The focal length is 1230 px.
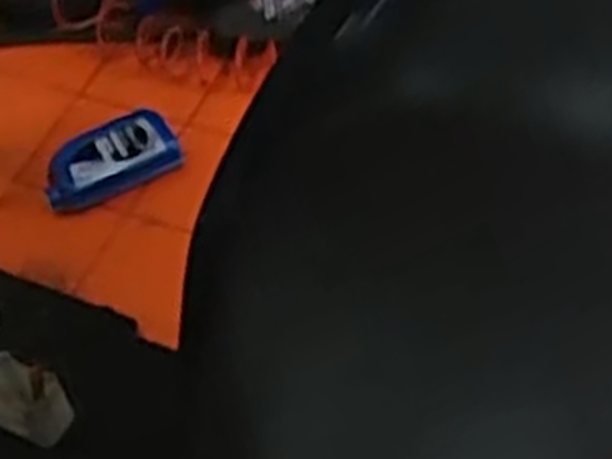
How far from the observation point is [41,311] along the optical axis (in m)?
1.75

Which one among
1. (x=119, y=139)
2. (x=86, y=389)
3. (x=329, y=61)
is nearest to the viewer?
(x=329, y=61)

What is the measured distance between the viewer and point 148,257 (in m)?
1.78

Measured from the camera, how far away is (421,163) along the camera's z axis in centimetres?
89.2

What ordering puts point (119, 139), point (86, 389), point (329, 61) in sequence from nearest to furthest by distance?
point (329, 61) < point (86, 389) < point (119, 139)

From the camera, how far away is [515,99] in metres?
0.89

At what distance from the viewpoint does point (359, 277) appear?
0.92 metres

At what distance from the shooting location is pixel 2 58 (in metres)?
2.03

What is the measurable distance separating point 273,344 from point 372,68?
0.22 meters

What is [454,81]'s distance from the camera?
2.876ft

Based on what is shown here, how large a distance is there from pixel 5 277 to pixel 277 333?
0.96m

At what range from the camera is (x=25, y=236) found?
1.81m

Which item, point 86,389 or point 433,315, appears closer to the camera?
point 433,315

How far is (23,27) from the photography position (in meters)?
2.03

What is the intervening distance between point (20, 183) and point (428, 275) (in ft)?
3.60

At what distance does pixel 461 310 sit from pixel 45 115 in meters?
1.17

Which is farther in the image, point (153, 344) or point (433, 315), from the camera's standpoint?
point (153, 344)

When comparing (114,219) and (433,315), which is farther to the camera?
(114,219)

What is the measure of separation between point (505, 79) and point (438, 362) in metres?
0.22

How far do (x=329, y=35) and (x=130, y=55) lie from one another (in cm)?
116.0

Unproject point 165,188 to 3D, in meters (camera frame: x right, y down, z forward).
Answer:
(-0.206, -0.061, 1.842)

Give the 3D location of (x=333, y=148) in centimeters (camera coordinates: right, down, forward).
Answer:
(1.9, -5.7, 87.5)

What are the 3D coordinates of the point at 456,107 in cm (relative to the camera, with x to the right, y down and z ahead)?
(10.8, -8.8, 88.3)
